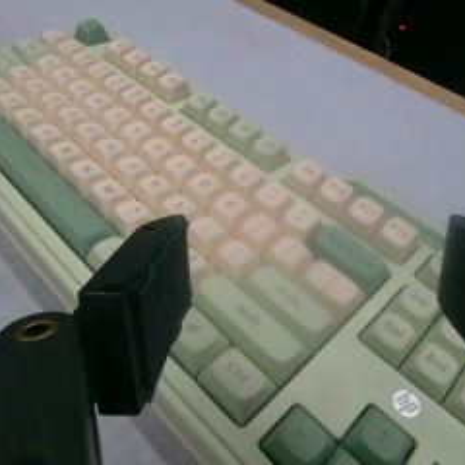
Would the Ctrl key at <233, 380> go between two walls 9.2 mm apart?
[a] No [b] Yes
[a]
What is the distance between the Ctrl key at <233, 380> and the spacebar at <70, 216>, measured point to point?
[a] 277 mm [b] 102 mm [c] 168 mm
[b]
